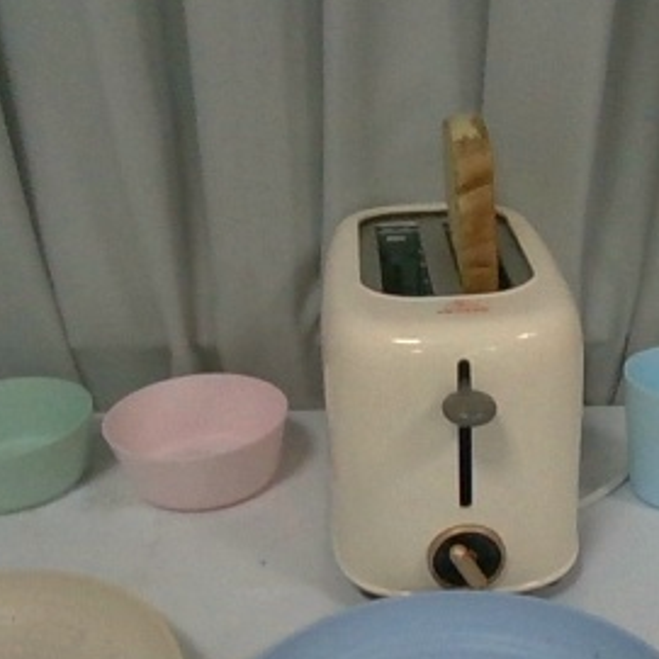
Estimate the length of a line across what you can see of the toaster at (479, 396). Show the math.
Physical size ~ 12.4 cm
Edges: (326, 402), (579, 393)
Apparent size = sqrt((579 - 326)**2 + (402 - 393)**2) = 253 px
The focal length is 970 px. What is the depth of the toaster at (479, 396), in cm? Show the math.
Depth = focal length * physical size / apparent size = 970 * 12.4 / 253 = 47.5 cm
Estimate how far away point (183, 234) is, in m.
0.64
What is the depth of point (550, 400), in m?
0.47
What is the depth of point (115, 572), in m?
0.56
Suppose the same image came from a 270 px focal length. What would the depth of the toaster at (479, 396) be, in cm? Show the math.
Depth = focal length * physical size / apparent size = 270 * 12.4 / 253 = 13.2 cm
